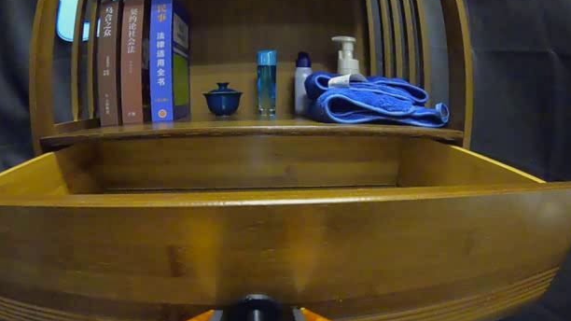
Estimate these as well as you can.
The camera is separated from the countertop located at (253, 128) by thirty-four centimetres.
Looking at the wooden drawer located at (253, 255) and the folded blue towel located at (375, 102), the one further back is the folded blue towel.
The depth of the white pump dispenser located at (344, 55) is sixty-two centimetres.
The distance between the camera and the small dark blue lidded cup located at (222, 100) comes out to fifty-six centimetres.
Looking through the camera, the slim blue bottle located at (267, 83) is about sixty centimetres away.
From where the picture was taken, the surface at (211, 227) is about thirteen centimetres away.
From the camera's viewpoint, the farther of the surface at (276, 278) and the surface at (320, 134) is the surface at (320, 134).
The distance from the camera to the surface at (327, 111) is thirty-nine centimetres.
